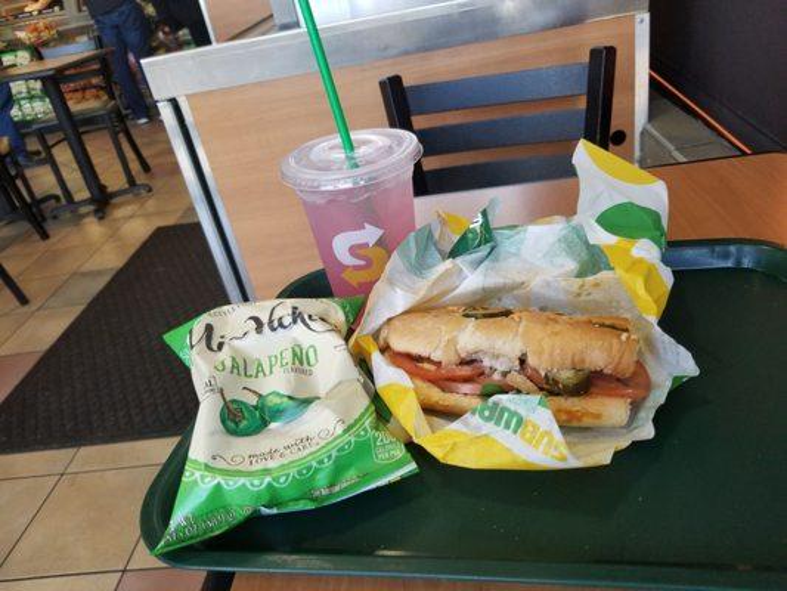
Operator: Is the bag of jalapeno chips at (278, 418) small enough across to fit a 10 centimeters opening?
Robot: Nope.
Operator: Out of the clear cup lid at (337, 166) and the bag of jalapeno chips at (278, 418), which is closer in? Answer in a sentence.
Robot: In this photo, of the clear cup lid at (337, 166) and the bag of jalapeno chips at (278, 418), the one closer to the camera is the bag of jalapeno chips.
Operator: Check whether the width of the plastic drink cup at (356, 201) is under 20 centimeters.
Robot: Yep.
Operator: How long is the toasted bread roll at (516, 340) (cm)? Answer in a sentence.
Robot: A ruler laid along the toasted bread roll at (516, 340) would read about 15.2 centimeters.
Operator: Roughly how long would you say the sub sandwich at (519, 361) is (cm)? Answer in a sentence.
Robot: Judging from the image, the sub sandwich at (519, 361) is about 16.0 centimeters long.
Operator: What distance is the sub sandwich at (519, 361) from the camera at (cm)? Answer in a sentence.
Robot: Along the camera's viewing axis, the sub sandwich at (519, 361) is 50.4 centimeters out.
